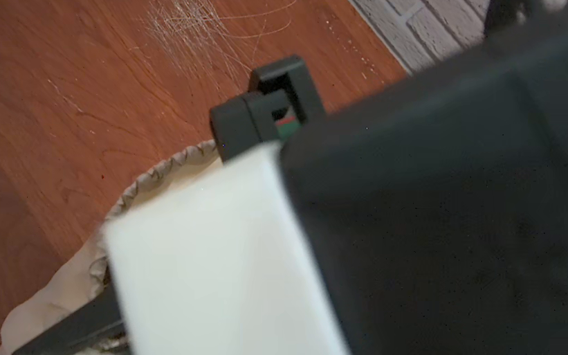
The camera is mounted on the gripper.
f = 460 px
depth check: the spot at (216, 93) beyond the spot at (33, 122)? Return JSON.
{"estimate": true}
Which one's nearer, the spot at (261, 25) or the spot at (173, 100)? Return JSON.
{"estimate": "spot at (173, 100)"}
How far does the camera sit from the spot at (133, 27)? I need it in m. A rough figure will do. Return JSON.
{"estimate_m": 0.56}
Tell me if the spot at (172, 119) is nearer to the camera than 1 meter. Return JSON.
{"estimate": true}
What's the as-the-crow-flies distance from the spot at (173, 100) to the spot at (33, 122)? I need it in m. A rough figure will do. Return JSON.
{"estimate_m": 0.17}
the depth at the spot at (99, 29)? I need it in m. A rough figure will do. Return JSON.
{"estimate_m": 0.53}
